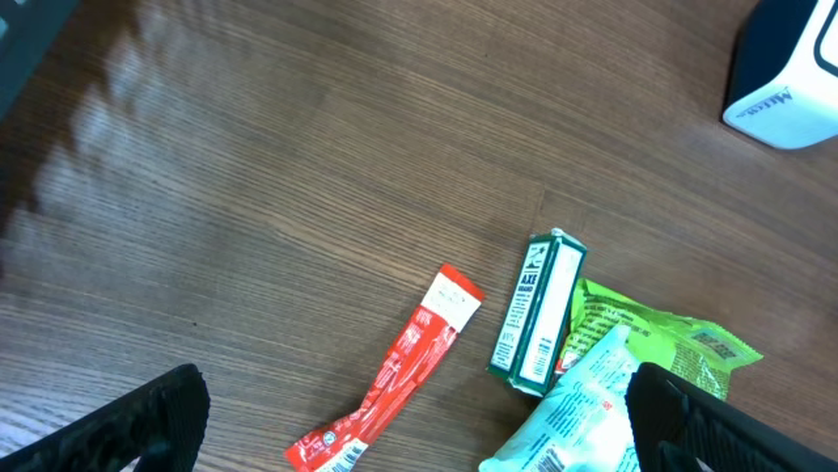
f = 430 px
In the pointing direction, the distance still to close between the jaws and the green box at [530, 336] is 5.1 inches.
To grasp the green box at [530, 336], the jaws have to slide right.
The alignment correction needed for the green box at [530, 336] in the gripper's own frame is 2.6 inches to the right and 3.6 inches down.
